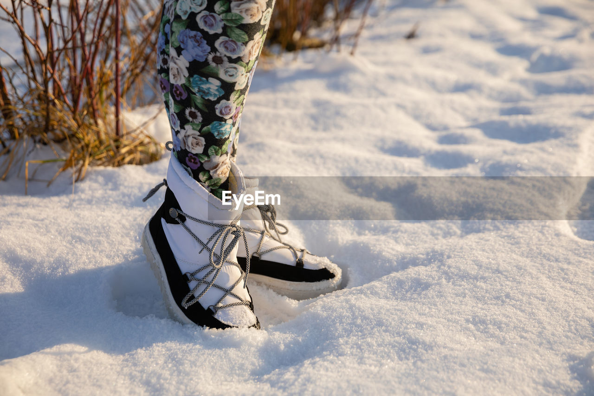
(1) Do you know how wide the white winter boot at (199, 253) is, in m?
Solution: 0.111 m.
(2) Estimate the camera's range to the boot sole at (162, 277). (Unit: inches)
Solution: 23.8 in.
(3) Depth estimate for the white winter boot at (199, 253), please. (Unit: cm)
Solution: 58.6 cm.
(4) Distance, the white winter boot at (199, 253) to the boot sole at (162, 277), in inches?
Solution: 2.3 in.
